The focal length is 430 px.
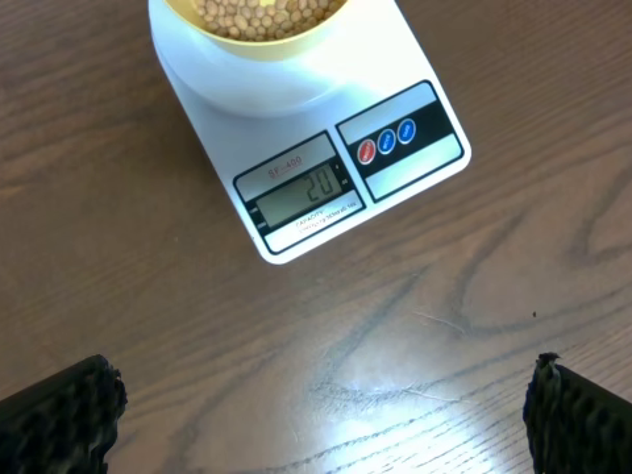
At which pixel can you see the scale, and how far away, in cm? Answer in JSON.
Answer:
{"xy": [300, 146], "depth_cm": 26.8}

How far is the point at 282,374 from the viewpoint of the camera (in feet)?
0.923

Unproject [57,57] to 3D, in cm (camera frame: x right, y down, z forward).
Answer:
(-17.9, -12.4, 29.9)

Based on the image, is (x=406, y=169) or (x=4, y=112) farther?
(x=4, y=112)

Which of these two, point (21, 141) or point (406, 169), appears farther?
point (21, 141)

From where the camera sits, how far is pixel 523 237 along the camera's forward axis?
282mm

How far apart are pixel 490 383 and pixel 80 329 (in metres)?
0.273

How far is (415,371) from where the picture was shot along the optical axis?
0.916 feet

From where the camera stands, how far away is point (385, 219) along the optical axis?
0.937ft

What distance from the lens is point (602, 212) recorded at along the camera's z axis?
282 millimetres

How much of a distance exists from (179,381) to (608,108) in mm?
344

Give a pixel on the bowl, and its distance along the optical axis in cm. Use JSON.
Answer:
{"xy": [257, 28], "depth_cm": 24.0}

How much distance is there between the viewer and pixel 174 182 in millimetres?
291

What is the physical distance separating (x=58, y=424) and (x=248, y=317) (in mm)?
207

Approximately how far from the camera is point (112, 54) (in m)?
0.298

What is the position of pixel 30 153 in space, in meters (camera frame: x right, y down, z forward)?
(-0.194, -0.057, 0.295)

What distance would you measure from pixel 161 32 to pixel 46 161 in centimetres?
12.1

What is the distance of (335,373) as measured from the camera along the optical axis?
0.280 metres
